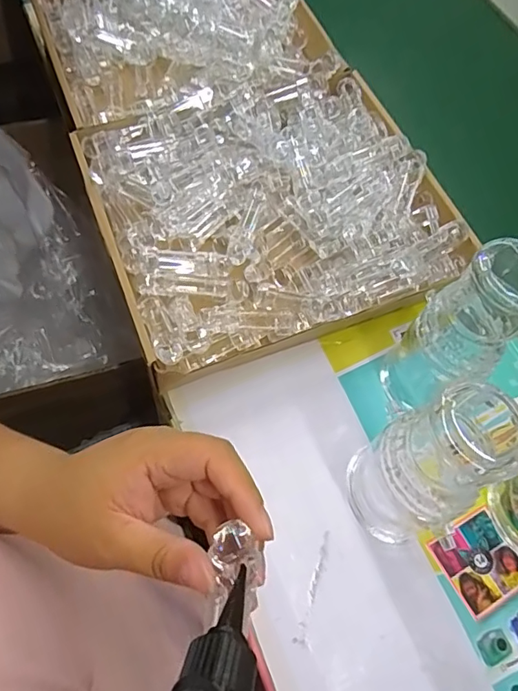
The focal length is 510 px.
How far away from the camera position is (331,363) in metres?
0.468

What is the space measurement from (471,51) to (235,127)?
1.495 ft

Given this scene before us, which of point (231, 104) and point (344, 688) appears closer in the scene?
point (344, 688)

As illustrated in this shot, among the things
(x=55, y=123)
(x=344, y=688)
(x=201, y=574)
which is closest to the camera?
(x=201, y=574)

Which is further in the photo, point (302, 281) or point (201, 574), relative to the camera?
point (302, 281)

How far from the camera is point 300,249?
501 millimetres

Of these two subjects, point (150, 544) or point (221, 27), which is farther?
point (221, 27)

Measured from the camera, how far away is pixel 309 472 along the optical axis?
0.421 m

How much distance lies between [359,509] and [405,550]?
0.045 meters

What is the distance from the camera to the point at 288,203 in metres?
0.505

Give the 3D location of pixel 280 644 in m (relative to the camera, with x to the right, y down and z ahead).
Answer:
(0.016, 0.215, 0.369)

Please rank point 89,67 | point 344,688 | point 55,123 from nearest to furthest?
point 344,688 < point 89,67 < point 55,123

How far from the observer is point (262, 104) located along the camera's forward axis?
0.516 m

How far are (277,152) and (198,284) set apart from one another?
0.154m

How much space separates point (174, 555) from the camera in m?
0.221

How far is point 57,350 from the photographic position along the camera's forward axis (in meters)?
0.671

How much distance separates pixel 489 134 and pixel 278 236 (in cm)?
52.7

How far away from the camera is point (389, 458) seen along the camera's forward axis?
32.5 cm

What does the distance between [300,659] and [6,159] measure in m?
0.593

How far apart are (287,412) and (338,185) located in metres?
0.216

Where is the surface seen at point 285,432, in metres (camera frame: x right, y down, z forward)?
(0.022, 0.073, 0.431)

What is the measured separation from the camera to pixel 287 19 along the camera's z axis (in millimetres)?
613

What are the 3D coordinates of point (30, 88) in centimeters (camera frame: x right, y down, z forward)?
(-48.1, -54.0, 108.2)
